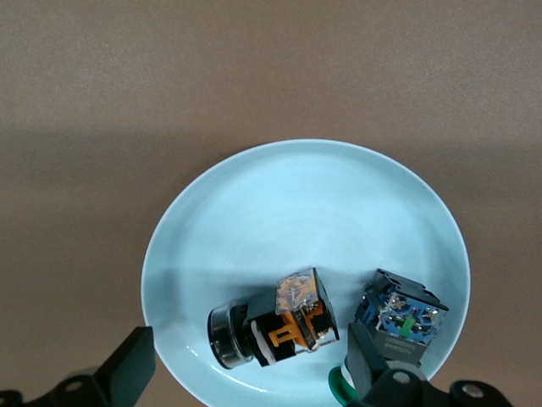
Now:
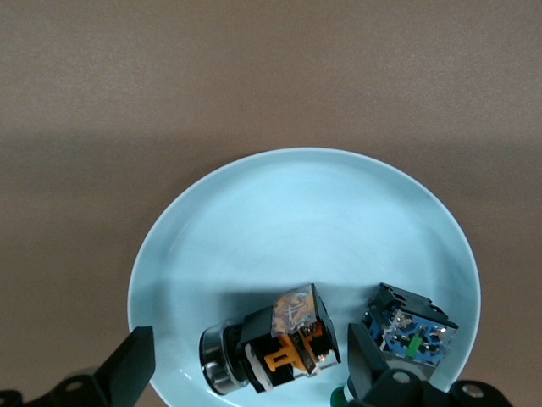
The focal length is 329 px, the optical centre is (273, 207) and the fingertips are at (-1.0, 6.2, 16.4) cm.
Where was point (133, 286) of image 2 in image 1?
[145, 272]
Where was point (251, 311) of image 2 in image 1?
[256, 293]
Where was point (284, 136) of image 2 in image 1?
[291, 129]
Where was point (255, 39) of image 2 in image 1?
[265, 37]
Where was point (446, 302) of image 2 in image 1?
[438, 287]
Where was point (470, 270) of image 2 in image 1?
[461, 259]
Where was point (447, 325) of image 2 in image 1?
[439, 307]
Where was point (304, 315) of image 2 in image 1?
[306, 295]
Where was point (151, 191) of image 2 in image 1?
[164, 178]
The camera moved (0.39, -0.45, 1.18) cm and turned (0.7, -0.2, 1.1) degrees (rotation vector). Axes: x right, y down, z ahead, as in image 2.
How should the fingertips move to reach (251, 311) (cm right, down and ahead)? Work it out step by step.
Same point in image 1: (256, 293)
Lens distortion: small, but the point shifts too little to triangulate reliably
Estimated depth ≈ 19.1 cm
Right of the camera = (x − centre x) × depth / focal length = (251 − 273) × 19.1 / 329 = -1.3 cm
Down from the camera = (y − centre y) × depth / focal length = (311 − 207) × 19.1 / 329 = 6.0 cm
From the fingertips = (right, down, depth) − fingertips = (-1.3, 6.0, 19.1) − (-1.0, 6.2, 16.4) = (-0.3, -0.2, 2.7) cm
Between the fingers? no
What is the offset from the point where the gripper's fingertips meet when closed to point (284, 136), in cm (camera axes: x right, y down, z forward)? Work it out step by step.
Same point in image 1: (291, 129)
Lens distortion: small
Corrected for the turn = (291, 129) rotated by (-0.7, 0.2, -1.1) degrees = (291, 133)
Disparity in x = 291 − 284 = 7 px, too small to triangulate
Estimated depth ≈ 16.9 cm
Right of the camera = (x − centre x) × depth / focal length = (284 − 273) × 16.9 / 329 = 0.6 cm
Down from the camera = (y − centre y) × depth / focal length = (136 − 207) × 16.9 / 329 = -3.6 cm
From the fingertips = (right, down, depth) − fingertips = (0.6, -3.6, 16.9) − (-1.0, 6.2, 16.4) = (1.6, -9.8, 0.5) cm
Between the fingers? no
